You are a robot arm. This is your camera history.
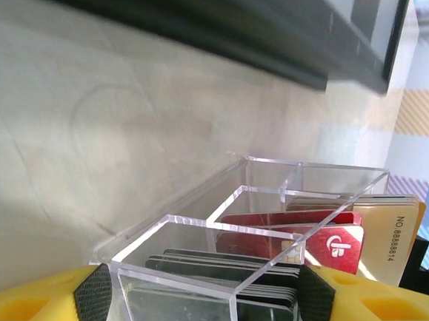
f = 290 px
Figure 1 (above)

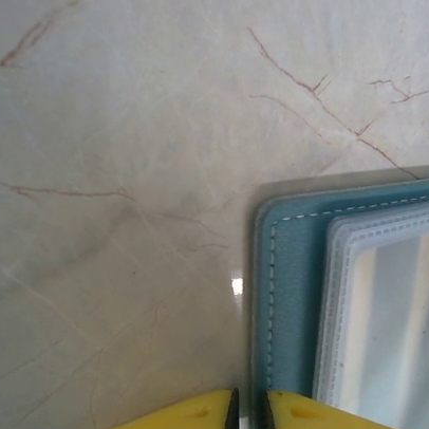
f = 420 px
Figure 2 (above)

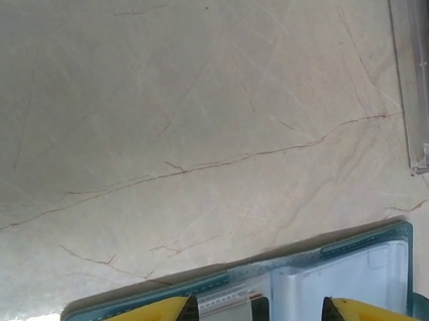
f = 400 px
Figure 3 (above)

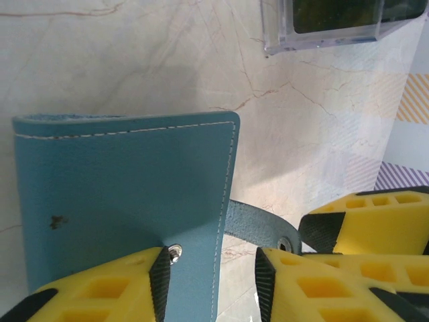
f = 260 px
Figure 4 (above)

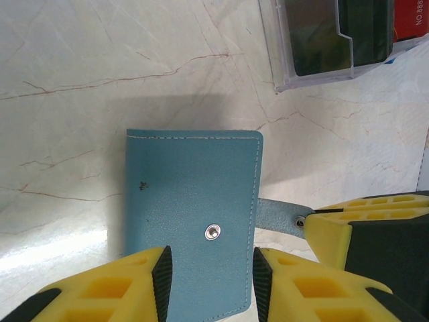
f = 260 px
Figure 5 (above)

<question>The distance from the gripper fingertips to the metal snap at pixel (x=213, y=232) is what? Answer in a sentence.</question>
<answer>From the end effector fingertips to the metal snap at pixel (x=213, y=232) it is 4.2 centimetres.</answer>
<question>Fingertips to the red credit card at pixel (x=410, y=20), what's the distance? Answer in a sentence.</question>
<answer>Measured from the fingertips, the red credit card at pixel (x=410, y=20) is 19.4 centimetres away.</answer>
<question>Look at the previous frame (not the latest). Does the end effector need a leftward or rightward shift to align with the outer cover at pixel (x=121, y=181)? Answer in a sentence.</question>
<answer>With the gripper as reference, the outer cover at pixel (x=121, y=181) sits to the left.</answer>
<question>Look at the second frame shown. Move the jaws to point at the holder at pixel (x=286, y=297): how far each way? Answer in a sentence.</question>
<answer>Lining the jaws up with the holder at pixel (x=286, y=297) requires a translation of 0.7 centimetres right and 2.8 centimetres up.</answer>
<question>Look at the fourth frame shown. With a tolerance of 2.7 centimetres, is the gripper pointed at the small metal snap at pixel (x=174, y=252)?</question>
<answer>yes</answer>
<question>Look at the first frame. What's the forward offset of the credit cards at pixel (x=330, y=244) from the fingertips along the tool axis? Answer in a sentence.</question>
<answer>Ignoring sideways offset, the credit cards at pixel (x=330, y=244) are ahead of the fingertips along the gripper's pointing direction by 2.1 centimetres.</answer>
